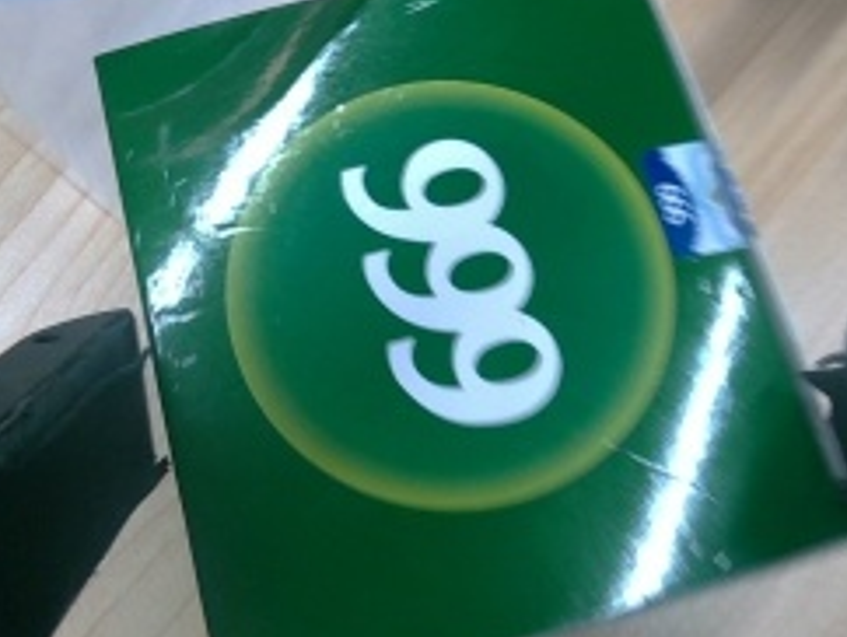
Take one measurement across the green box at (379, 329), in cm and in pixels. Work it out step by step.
Real size ≈ 7.5 cm
Edge pixels: (161, 391), (744, 226)
Size in the image = √((744 − 161)² + (391 − 226)²) = 606 px
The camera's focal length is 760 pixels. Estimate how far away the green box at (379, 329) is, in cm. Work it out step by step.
Depth = focal length × real size / size in the image = 760 × 7.5 / 606 = 9.4 cm
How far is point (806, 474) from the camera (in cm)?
8.7
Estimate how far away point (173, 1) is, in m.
0.188
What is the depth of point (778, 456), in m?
0.088
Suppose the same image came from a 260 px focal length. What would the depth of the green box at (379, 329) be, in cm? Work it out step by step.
Depth = focal length × real size / size in the image = 260 × 7.5 / 606 = 3.2 cm
